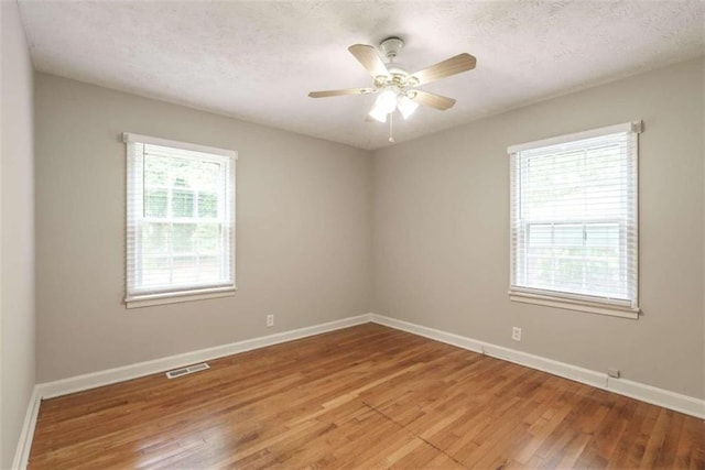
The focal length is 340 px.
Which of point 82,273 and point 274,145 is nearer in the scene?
point 82,273

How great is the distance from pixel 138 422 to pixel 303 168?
2960 mm

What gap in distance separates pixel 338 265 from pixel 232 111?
7.47ft

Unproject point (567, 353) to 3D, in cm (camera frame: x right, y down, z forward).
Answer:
(191, 106, 305)

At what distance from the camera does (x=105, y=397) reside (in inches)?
105

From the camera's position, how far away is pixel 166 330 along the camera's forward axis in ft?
10.6

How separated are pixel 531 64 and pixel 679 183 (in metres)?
1.38

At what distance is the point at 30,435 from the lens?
210cm

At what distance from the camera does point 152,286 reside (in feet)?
10.3

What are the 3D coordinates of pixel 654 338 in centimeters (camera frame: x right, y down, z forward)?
(229, 78, 261)

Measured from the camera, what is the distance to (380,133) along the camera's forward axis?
4.23 meters

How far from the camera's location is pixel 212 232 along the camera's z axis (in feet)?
11.6

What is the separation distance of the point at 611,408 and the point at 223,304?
346 centimetres

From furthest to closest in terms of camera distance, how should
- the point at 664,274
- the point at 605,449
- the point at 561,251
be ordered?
1. the point at 561,251
2. the point at 664,274
3. the point at 605,449

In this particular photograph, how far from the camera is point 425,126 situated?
3936 mm

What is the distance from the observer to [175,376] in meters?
3.05

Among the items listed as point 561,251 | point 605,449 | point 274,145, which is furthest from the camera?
point 274,145

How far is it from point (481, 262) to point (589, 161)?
4.48 ft

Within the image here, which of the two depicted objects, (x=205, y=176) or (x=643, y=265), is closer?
(x=643, y=265)

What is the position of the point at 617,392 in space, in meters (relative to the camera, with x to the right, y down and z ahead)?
(2.11, 1.26, 2.75)

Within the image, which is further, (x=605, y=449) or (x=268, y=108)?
(x=268, y=108)

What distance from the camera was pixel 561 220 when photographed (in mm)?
3100

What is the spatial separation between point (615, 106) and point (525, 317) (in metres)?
1.98
